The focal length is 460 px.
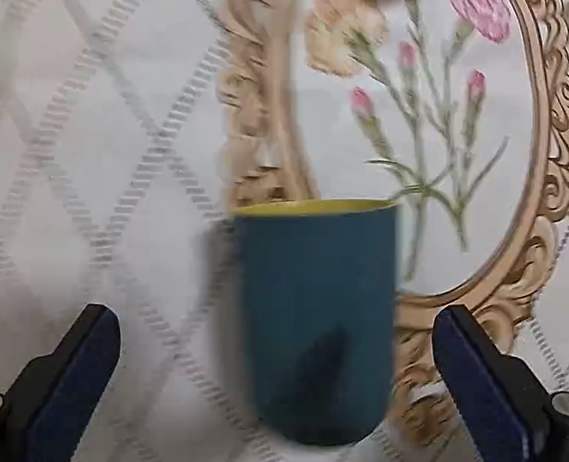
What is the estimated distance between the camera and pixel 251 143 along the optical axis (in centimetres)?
25.4

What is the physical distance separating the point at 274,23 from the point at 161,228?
135 millimetres

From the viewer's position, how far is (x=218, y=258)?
0.259 m

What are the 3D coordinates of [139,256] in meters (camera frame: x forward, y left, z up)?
(0.254, 0.083, -0.015)

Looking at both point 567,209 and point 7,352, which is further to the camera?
point 567,209

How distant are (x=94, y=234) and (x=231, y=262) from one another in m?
0.081

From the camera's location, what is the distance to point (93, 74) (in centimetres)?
24.1

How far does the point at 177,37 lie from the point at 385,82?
12.5cm

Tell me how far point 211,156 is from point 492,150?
0.173 meters

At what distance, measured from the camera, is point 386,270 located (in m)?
0.198

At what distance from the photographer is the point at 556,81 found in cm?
26.7

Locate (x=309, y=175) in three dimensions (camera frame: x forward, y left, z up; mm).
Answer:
(258, -14, 31)

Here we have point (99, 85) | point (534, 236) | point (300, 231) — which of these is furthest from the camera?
point (534, 236)

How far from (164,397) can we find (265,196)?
0.451 ft

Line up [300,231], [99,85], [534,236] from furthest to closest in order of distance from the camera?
[534,236] > [99,85] > [300,231]

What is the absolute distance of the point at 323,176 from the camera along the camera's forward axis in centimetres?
25.9

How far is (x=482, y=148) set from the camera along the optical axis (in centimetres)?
26.7

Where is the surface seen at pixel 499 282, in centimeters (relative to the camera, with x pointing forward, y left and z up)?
(27.6, -13.9, -3.6)

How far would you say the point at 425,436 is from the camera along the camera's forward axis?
0.282 m

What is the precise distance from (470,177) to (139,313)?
214 mm

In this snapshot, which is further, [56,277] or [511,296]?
[511,296]

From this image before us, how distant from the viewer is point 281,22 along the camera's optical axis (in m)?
0.248

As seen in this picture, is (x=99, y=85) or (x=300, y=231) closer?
(x=300, y=231)
